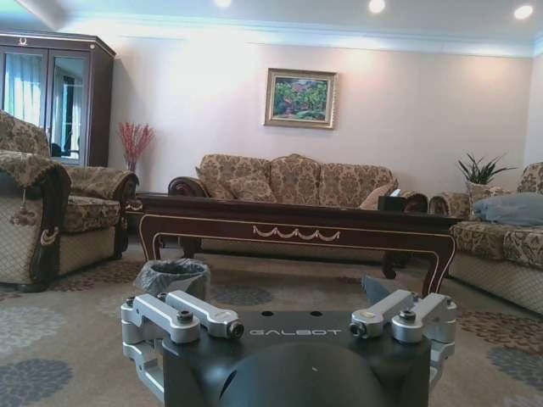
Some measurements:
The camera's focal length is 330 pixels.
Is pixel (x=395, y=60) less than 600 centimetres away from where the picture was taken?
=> yep
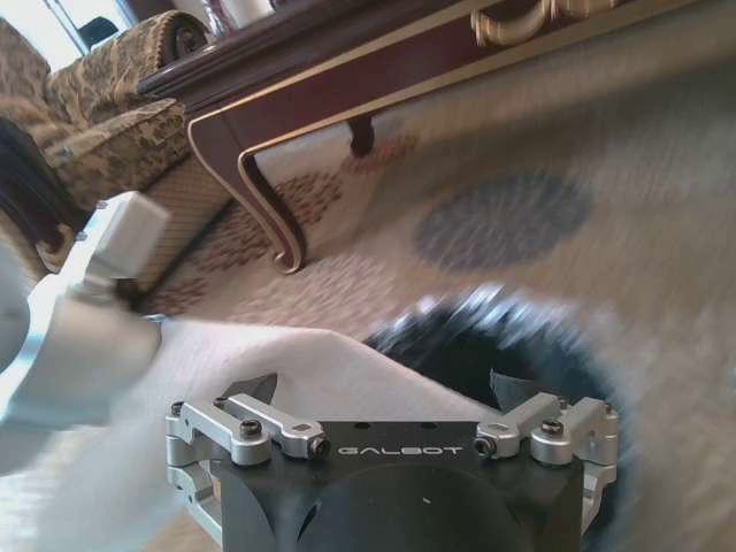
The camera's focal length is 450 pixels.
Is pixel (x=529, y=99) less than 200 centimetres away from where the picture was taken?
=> yep
